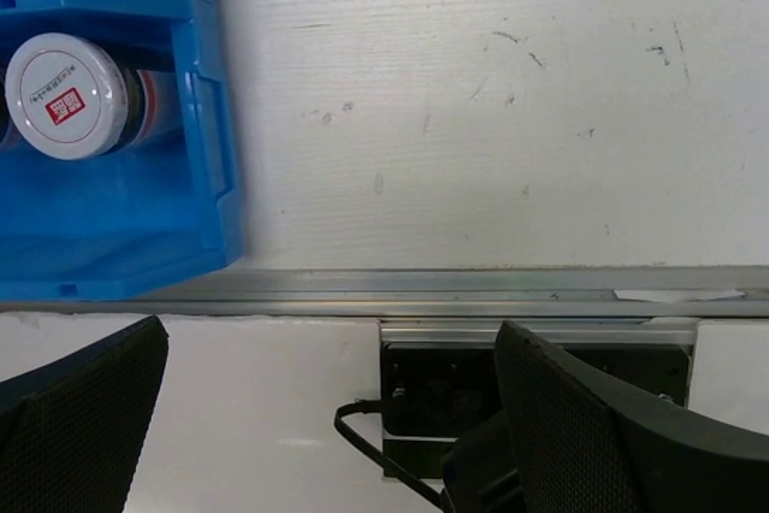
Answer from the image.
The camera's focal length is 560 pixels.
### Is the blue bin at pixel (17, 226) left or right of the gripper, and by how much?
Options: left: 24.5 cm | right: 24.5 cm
left: 24.5 cm

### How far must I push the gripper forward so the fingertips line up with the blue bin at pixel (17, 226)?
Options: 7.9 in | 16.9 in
7.9 in

